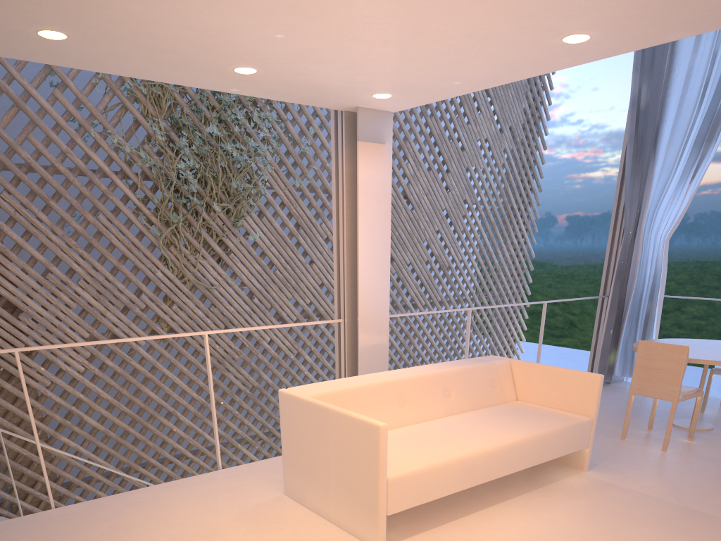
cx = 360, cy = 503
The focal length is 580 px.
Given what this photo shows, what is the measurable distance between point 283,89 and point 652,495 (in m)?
1.68

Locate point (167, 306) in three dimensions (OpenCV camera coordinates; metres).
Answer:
(-1.08, -1.10, 3.24)

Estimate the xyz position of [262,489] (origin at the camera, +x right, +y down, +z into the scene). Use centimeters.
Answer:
(-33, -5, 195)

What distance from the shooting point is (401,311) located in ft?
14.9

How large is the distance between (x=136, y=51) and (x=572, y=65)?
107 centimetres

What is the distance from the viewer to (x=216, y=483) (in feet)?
6.55

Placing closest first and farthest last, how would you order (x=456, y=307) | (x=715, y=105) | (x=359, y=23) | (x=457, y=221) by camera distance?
(x=359, y=23) → (x=715, y=105) → (x=457, y=221) → (x=456, y=307)

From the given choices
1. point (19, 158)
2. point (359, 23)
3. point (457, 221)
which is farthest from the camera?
point (457, 221)

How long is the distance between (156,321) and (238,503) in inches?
75.9

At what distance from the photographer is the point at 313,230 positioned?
3761 millimetres

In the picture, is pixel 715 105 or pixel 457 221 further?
pixel 457 221

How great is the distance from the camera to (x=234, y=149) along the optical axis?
10.2 ft

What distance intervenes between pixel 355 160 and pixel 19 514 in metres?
2.42

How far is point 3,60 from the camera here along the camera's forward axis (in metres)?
2.44

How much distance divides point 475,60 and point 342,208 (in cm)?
74

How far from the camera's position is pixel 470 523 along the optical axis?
5.59ft

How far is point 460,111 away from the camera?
4.35m

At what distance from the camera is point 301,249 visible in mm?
5171

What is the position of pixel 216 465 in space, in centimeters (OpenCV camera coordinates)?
(-95, -25, 384)

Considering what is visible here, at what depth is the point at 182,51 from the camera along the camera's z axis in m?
1.36

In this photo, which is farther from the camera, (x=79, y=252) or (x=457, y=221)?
(x=457, y=221)

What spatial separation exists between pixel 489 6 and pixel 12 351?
4.65ft

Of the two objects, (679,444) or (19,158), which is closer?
(679,444)
